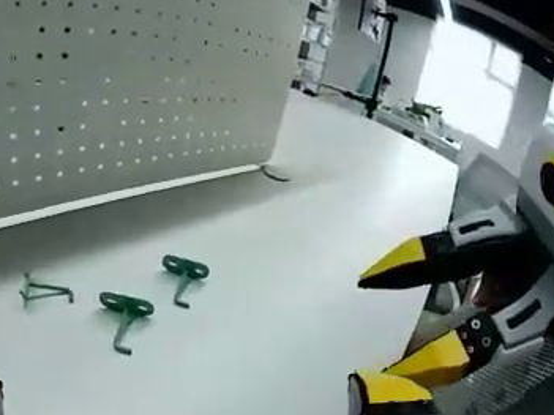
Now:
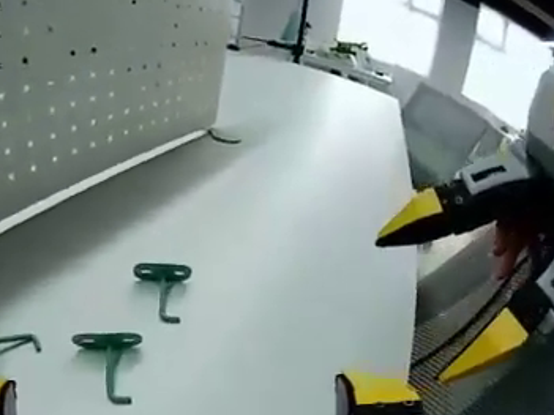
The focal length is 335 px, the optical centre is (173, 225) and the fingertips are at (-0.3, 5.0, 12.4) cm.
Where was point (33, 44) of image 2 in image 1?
[113, 67]
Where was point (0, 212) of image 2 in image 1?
[47, 199]
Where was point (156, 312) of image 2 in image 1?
[171, 296]
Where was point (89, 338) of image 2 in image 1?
[112, 298]
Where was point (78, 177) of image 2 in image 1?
[133, 183]
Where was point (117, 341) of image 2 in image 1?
[133, 307]
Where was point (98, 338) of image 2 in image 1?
[120, 300]
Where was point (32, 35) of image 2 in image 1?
[112, 59]
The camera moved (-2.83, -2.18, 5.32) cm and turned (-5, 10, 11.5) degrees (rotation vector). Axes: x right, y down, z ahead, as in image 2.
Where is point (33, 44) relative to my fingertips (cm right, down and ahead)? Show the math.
Match in image 1: (113, 67)
Lens distortion: too large to triangulate
Estimated depth ≈ 23.4 cm
Right of the camera ≈ -11.7 cm
Down from the camera ≈ -15.1 cm
From the fingertips = (right, down, depth) − fingertips = (-11.7, -15.1, 23.4) − (-0.3, 5.0, 12.4) = (-11.4, -20.1, 11.0) cm
Would closing now pinch that exact spot? no
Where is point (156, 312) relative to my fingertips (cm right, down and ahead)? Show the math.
Match in image 1: (171, 296)
Lens distortion: small
Without the rotation = (171, 296) rotated by (5, -10, -11.5) degrees = (124, 272)
Parallax in y = 272 − 312 = -40 px
Pixels from centre = 272 − 225 = 47 px
Depth = (focal length × move down − pixels from centre × move ahead) ÷ parallax = (335 × (-2.18) − 47 × 5.32) ÷ (-40) = (-730.3 − 250.04) ÷ (-40) = -980.34 ÷ (-40) = 24.5 cm
Right of the camera = (x − centre x) × depth ÷ focal length = (156 − 173) × 24.5 ÷ 335 = -1.2 cm
Down from the camera = (y − centre y) × depth ÷ focal length = (312 − 225) × 24.5 ÷ 335 = 6.4 cm
From the fingertips = (right, down, depth) − fingertips = (-1.2, 6.4, 24.5) − (-0.3, 5.0, 12.4) = (-0.9, 1.4, 12.1) cm
Would closing now pinch that exact spot? no
